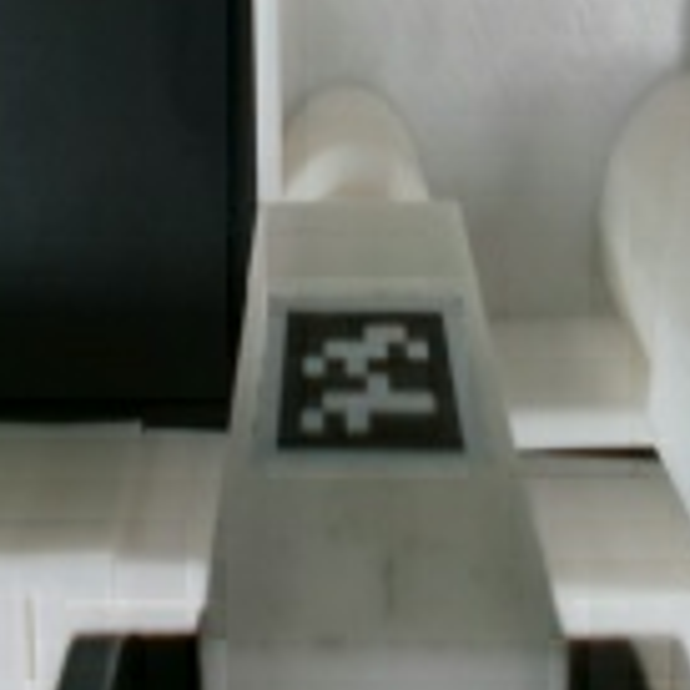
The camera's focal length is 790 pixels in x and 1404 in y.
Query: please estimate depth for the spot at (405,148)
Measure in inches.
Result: 5.7 in
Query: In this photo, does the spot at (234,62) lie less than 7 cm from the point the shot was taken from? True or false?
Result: false
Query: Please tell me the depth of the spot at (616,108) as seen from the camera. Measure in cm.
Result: 15.9 cm
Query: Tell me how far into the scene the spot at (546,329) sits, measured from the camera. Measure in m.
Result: 0.162 m
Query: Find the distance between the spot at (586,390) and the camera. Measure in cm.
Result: 15.0 cm
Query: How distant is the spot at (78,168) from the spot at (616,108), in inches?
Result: 4.3 in
